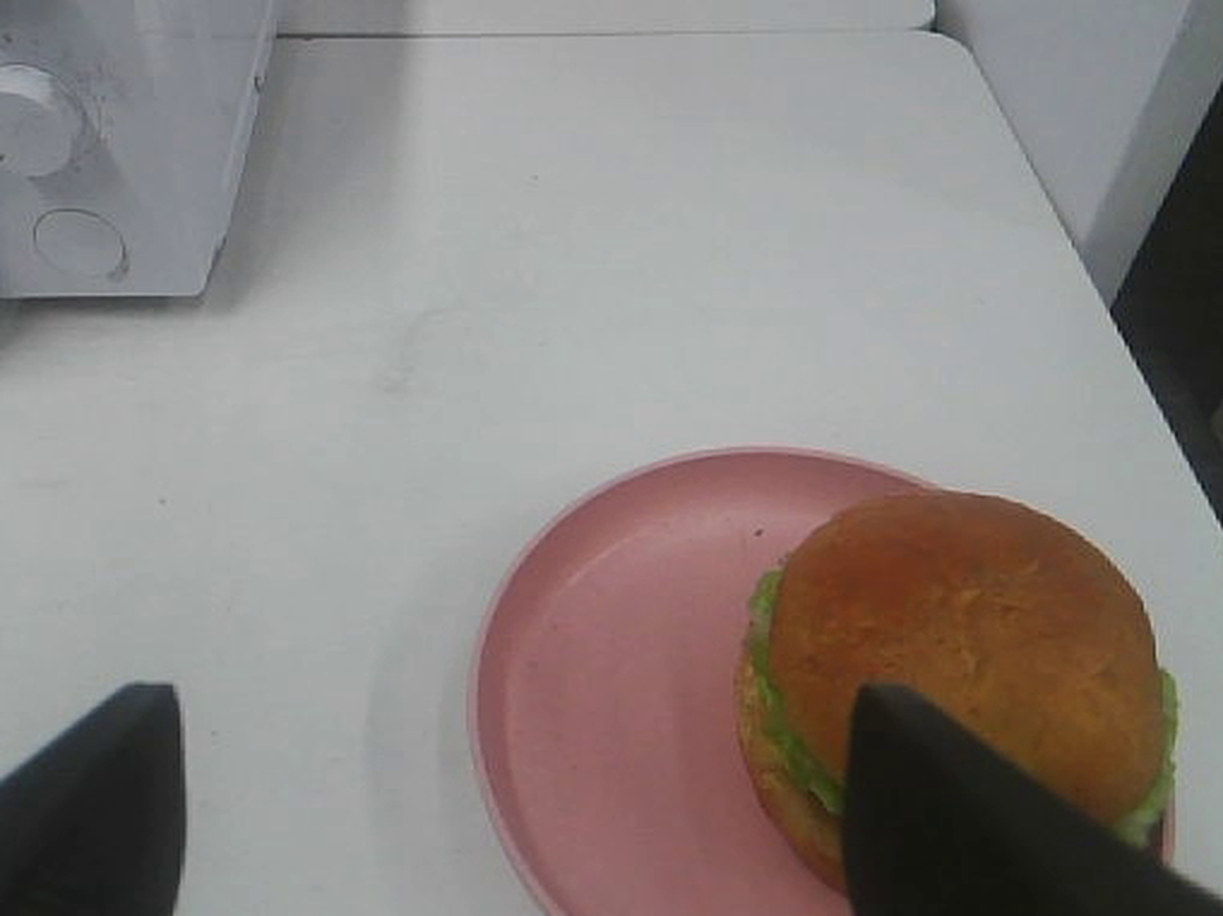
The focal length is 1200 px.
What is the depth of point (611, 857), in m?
0.359
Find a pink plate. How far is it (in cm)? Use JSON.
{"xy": [628, 818], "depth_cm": 36.7}
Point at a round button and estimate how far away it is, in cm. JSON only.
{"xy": [25, 121], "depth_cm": 43.5}
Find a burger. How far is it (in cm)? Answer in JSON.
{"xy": [964, 597], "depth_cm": 30.3}
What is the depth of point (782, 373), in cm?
51.2
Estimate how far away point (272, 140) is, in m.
0.629
